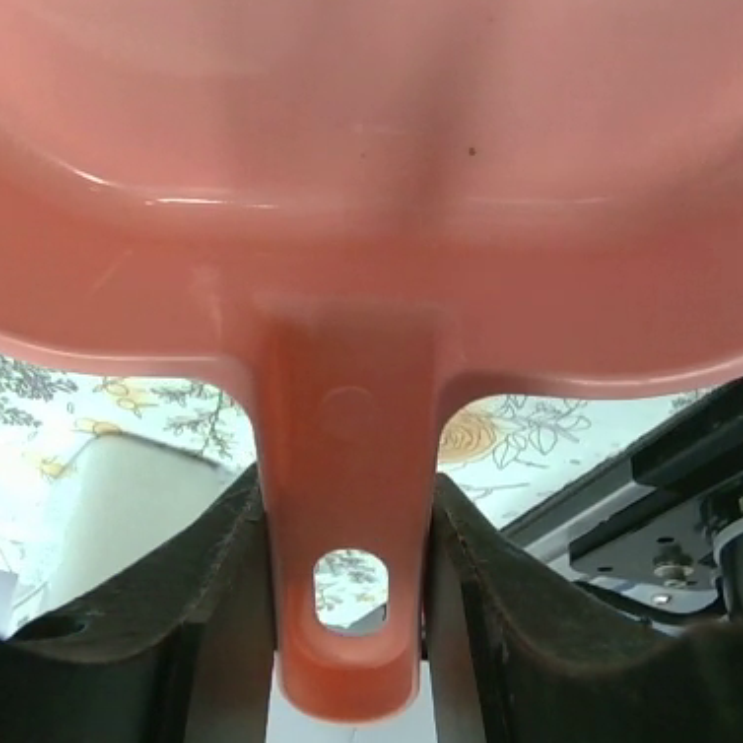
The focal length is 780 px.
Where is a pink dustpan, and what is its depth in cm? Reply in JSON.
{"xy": [367, 172], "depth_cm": 12.1}
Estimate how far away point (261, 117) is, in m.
0.118
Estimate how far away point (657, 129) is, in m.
0.115
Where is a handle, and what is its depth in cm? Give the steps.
Position in the image: (345, 403)
Edges: (269, 511), (429, 516)
Span in the image = sqrt((429 - 269)^2 + (516 - 511)^2) = 160 px
Physical span: about 2.4 cm
Depth = focal length * physical span / span in the image = 780 * 2.4 / 160 = 11.7 cm
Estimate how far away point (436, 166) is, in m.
0.120
